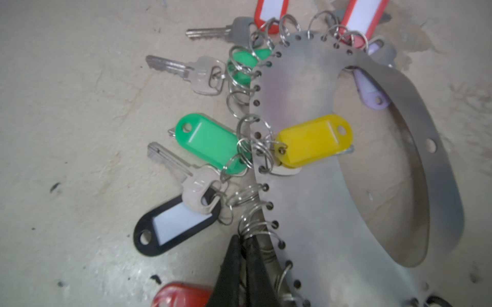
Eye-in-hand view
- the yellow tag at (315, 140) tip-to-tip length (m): 0.048
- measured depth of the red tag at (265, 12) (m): 0.126
